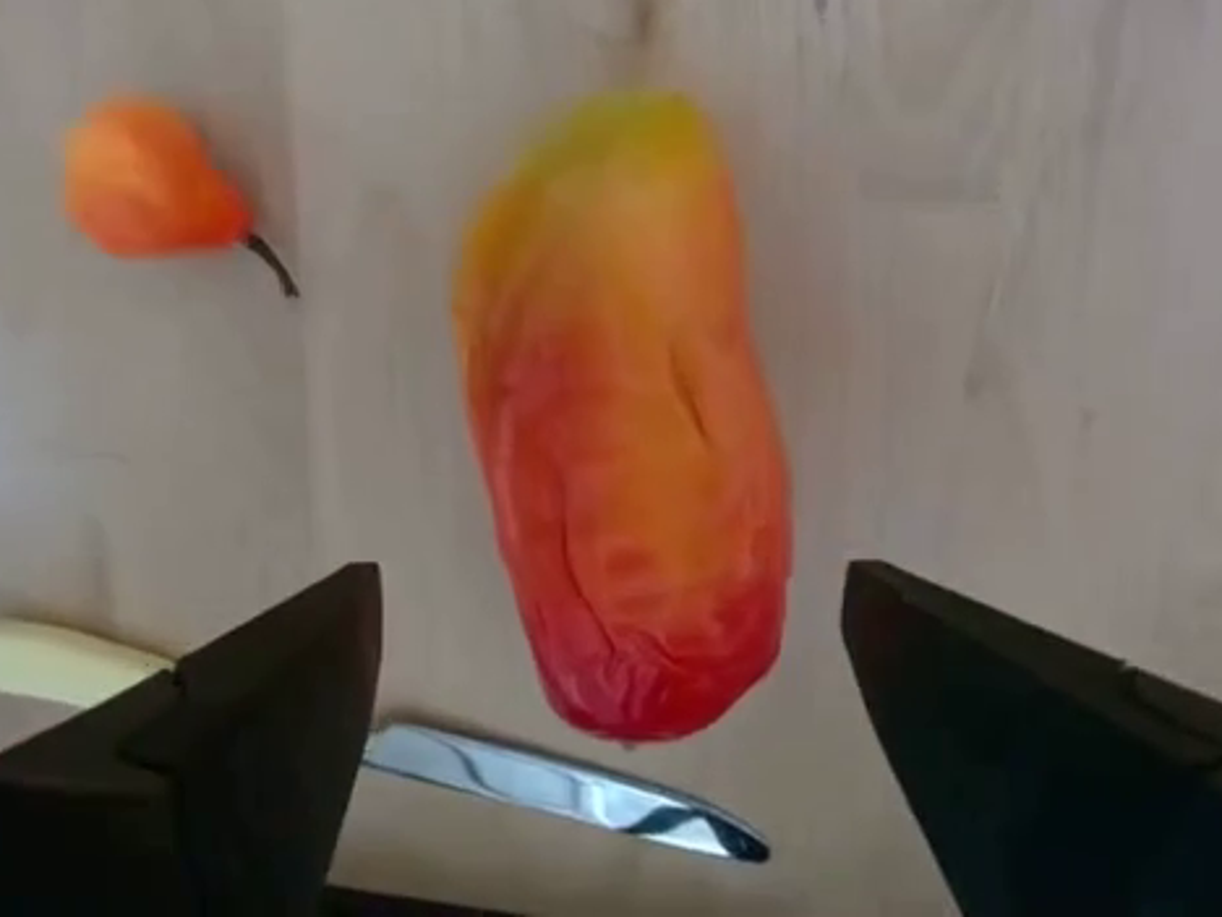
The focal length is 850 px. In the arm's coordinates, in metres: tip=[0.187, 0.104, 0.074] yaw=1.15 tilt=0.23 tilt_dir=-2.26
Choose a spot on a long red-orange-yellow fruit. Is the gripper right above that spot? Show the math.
Long red-orange-yellow fruit: at (622, 406)
Spot straight below the gripper: (631, 517)
Offset right in the picture ≈ -0.002 m
Offset up in the picture ≈ 0.018 m
Picture right, in the arm's axes = (cos(yaw), sin(yaw)) = (cos(1.15), sin(1.15)) = (0.408, 0.913)
Picture up, in the arm's axes = (-sin(yaw), cos(yaw)) = (-0.913, 0.408)
Move = offset right × picture right + offset up × picture up = -0.002 × (0.408, 0.913) + 0.018 × (-0.913, 0.408) = (-0.017, 0.006) m
Target = tip + move = (0.187, 0.104) + (-0.017, 0.006) = (0.170, 0.110) m
Distance to move = √((-0.017)² + 0.006²) = 0.018 m
Lined up (within 0.02 m)? 0.018 < 0.02, so yes
